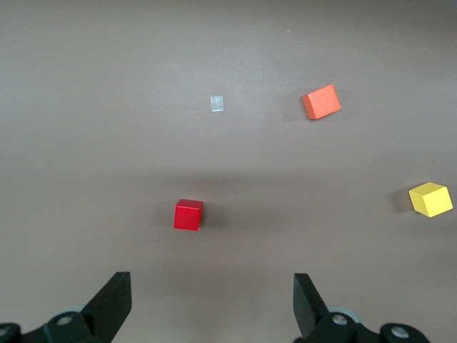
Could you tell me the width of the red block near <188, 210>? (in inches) 2.0 inches
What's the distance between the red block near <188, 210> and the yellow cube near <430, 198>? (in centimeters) 48.7 centimeters
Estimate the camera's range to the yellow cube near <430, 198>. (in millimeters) 551 millimeters
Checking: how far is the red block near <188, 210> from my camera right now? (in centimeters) 54.7 centimeters
